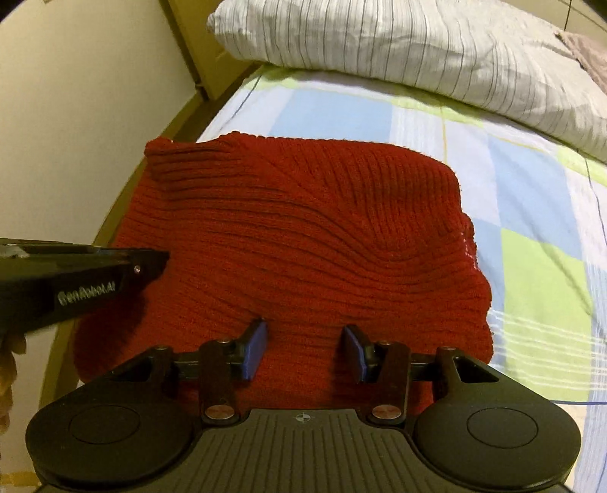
<question>How much more remote from the camera is the spot at pixel (x=421, y=69) than the spot at pixel (x=159, y=372)? Answer in m. Format: JSON</question>
<answer>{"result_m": 0.247}</answer>
<question>Tell me how far it is between the spot at pixel (x=238, y=248) and the spot at pixel (x=421, y=69). Answer in m. Format: JSON</question>
<answer>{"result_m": 0.377}</answer>
<question>What depth would a depth sensor at the camera report for the spot at pixel (x=297, y=213)? Answer in m. Format: JSON</question>
<answer>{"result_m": 0.168}</answer>
<question>Is the spot at pixel (x=238, y=248) nearer than 0.37 m to the camera or not? Format: JSON</question>
<answer>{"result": true}</answer>
<question>What's the distance from my viewpoint to the spot at pixel (x=432, y=211)? Answer in m. Format: JSON</question>
<answer>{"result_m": 0.180}</answer>
<question>Depth estimate for the spot at pixel (x=416, y=85), please. Answer in m. Format: JSON</question>
<answer>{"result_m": 0.350}</answer>
<question>Is the spot at pixel (x=150, y=240) nearer than 0.08 m to the camera or not? Format: JSON</question>
<answer>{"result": false}</answer>
